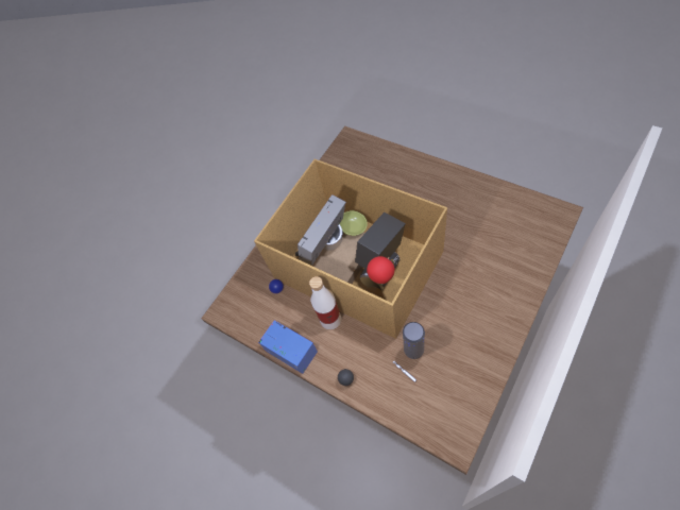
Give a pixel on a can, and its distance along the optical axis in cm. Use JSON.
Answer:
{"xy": [413, 340], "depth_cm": 114.3}

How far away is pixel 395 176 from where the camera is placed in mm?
1561

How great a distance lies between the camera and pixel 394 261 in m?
1.340

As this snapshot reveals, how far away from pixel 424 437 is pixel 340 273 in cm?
47.8

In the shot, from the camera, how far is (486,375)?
121.1 cm

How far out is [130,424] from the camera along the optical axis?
2.012 m

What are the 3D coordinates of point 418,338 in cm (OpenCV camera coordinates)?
(18.5, 19.8, 114.4)

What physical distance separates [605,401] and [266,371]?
1326 mm

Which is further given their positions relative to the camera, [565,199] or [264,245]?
[565,199]

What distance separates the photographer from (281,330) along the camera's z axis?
1.269 m

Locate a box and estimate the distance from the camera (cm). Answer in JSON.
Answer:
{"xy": [379, 239], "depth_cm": 124.3}

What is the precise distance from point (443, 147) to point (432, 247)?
141.7cm

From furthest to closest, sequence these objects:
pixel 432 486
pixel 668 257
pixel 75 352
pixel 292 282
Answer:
pixel 75 352
pixel 668 257
pixel 432 486
pixel 292 282

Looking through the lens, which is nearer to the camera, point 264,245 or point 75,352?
point 264,245

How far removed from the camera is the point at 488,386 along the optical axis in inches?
47.13

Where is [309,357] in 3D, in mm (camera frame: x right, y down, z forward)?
(-79, 269, 1268)

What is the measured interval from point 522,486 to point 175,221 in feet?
6.469

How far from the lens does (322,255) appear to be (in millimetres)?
1397

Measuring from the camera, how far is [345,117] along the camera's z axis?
2.723 meters
